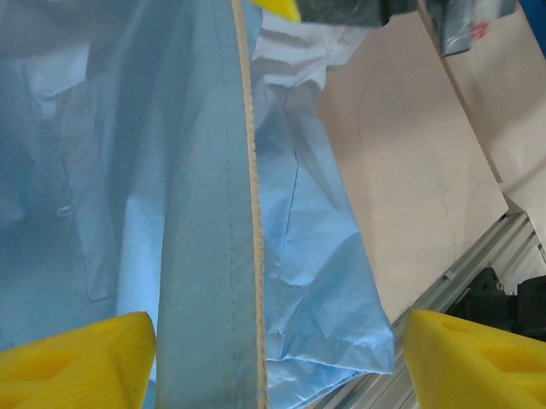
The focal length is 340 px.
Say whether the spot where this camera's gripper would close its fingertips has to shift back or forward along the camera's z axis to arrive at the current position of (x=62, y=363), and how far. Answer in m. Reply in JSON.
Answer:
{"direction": "back", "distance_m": 0.022}

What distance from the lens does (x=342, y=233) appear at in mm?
367

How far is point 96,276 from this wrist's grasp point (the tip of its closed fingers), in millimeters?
198

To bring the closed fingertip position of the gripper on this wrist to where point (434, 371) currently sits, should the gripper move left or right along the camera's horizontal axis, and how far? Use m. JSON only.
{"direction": "right", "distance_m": 0.035}

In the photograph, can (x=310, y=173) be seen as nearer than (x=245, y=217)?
No

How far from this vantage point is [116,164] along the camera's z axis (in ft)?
0.838

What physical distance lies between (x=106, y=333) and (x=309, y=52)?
0.385 meters

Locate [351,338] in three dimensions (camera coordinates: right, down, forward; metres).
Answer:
(0.078, 0.136, 0.336)

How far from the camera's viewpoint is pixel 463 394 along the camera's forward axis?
65 mm

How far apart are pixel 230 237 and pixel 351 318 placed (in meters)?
0.295

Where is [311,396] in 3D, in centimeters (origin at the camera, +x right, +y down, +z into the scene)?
(3.7, 18.8, 32.4)

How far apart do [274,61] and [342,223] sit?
0.191 metres

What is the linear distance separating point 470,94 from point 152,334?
765 millimetres

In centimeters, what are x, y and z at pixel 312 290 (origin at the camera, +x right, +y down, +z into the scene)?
(4.0, 8.7, 33.9)

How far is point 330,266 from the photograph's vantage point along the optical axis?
1.157 ft

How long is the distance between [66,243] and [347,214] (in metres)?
0.268

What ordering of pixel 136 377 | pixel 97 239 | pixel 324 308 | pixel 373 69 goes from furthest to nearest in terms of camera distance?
pixel 373 69 → pixel 324 308 → pixel 97 239 → pixel 136 377

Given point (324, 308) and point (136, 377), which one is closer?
point (136, 377)

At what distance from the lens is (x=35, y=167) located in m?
0.235

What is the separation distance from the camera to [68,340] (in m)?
0.074

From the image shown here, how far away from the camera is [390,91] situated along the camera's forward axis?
528 millimetres

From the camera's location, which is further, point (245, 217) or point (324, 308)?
point (324, 308)

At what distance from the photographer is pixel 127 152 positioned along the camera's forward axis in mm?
256

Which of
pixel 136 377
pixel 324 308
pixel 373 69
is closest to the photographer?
pixel 136 377

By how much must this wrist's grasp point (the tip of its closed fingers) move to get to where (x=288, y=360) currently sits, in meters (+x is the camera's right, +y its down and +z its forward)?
(0.013, 0.116, 0.228)

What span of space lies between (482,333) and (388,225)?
1.288ft

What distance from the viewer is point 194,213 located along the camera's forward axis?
9.0cm
